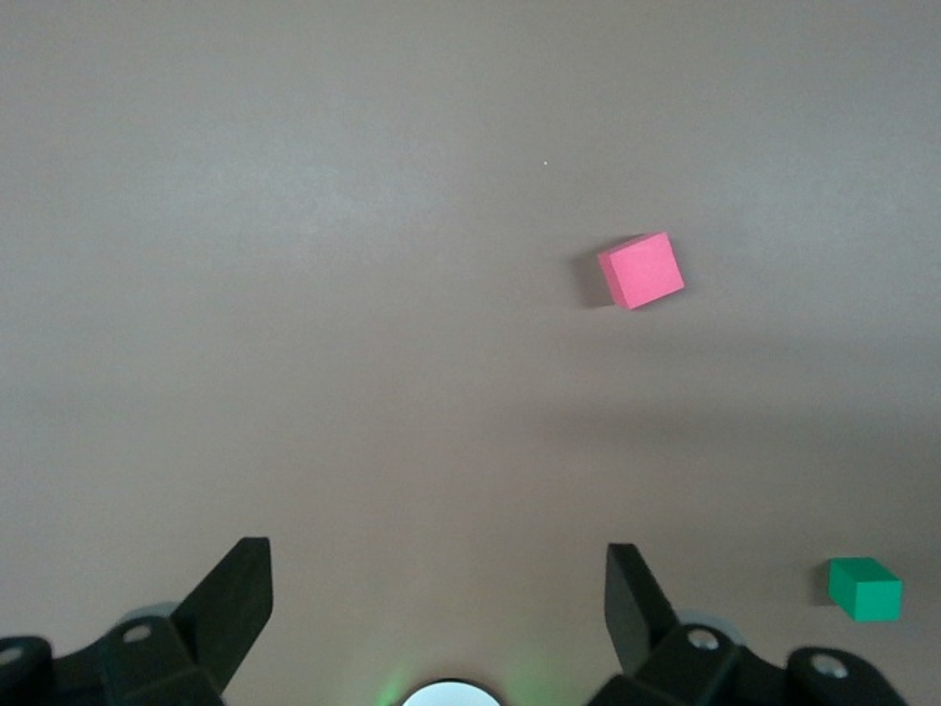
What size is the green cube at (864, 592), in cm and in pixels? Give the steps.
True span ≈ 7.0 cm
Endpoints: (864, 558), (864, 621)
Span in the image = 621 - 558 = 63 px
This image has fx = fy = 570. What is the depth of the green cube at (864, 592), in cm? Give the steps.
Distance from the camera = focal length * true span / span in the image = 570 * 7.0 / 63 = 63.3 cm
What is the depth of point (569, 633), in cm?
70.2
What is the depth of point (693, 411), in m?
0.65
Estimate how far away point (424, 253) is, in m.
0.62
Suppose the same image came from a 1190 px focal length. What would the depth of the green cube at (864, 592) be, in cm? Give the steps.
Distance from the camera = focal length * true span / span in the image = 1190 * 7.0 / 63 = 132.2 cm
